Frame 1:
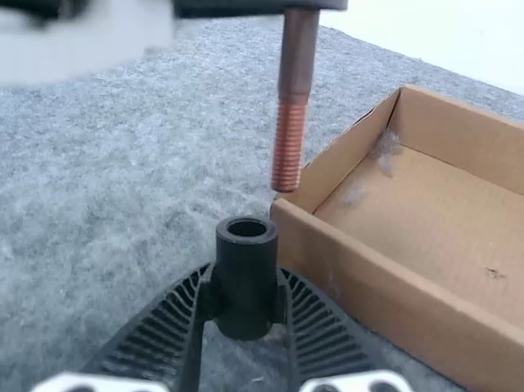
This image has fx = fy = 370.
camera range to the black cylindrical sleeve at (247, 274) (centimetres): 11
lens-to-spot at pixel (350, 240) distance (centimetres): 14
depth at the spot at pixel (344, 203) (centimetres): 22
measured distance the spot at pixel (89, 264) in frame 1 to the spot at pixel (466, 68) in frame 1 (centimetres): 39
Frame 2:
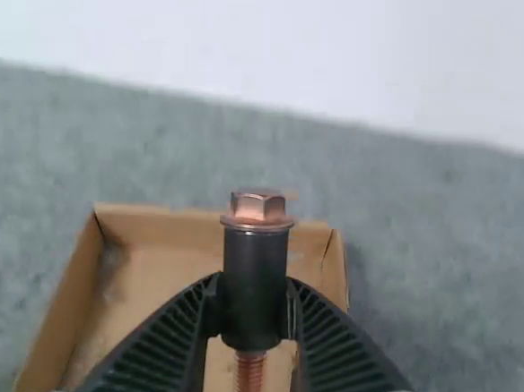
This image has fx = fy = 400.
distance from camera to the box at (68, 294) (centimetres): 24
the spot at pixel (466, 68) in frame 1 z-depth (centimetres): 38
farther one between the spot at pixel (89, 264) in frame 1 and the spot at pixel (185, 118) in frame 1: spot at pixel (185, 118) in frame 1
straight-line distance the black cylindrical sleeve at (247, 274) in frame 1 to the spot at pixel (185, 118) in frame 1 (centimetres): 19
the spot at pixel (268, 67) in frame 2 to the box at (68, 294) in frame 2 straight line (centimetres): 26
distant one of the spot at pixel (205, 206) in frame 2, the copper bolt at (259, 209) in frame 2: spot at pixel (205, 206) in frame 2
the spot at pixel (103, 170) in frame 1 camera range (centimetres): 22
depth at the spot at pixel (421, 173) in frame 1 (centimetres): 24
